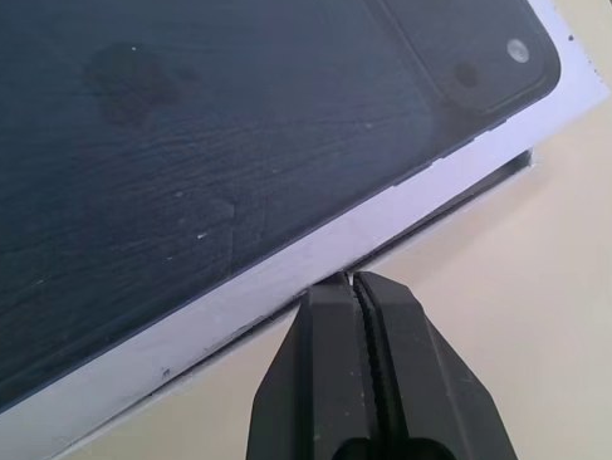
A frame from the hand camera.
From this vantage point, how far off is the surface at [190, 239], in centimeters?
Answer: 9
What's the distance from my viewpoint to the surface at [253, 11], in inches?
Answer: 4
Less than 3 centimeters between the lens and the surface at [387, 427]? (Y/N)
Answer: N.
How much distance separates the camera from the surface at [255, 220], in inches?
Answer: 4
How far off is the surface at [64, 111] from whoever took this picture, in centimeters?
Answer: 9
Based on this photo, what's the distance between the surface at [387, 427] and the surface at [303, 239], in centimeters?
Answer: 4
